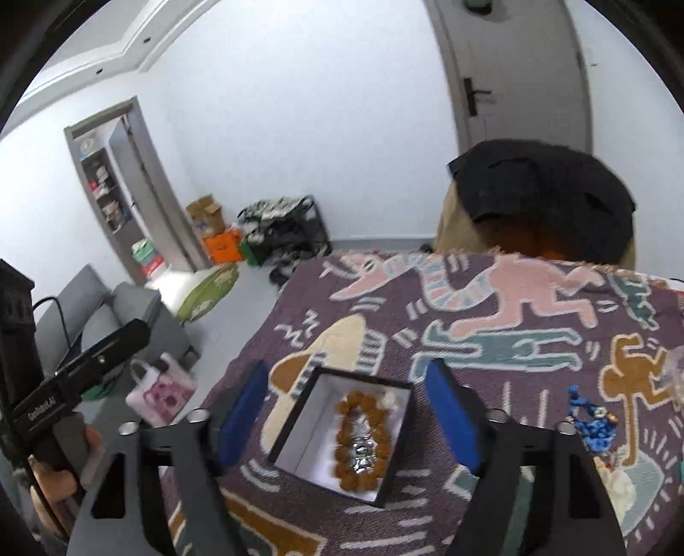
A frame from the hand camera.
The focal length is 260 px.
[request] closer one? pixel column 289, row 263 / pixel column 398, row 124
Answer in a sentence.
[reply] Of pixel column 398, row 124 and pixel column 289, row 263, the one nearer the lens is pixel column 398, row 124.
[request] depth from camera for pixel column 378, row 151
Answer in a sentence.
[reply] From the lens, pixel column 378, row 151 is about 1.43 meters away.
[request] Camera distance of pixel column 437, row 100? Answer in a sentence.
[reply] In this image, the depth of pixel column 437, row 100 is roughly 1.10 meters.
[request] Which would the camera see as farther away: pixel column 143, row 397 or pixel column 206, row 306? Answer in a sentence.
[reply] Comparing pixel column 206, row 306 and pixel column 143, row 397, the more distant object is pixel column 206, row 306.
[request] Tell me the distance from the viewpoint to pixel column 553, row 220. Answer in a sentence.
[reply] In camera coordinates, pixel column 553, row 220 has a depth of 0.42 meters.
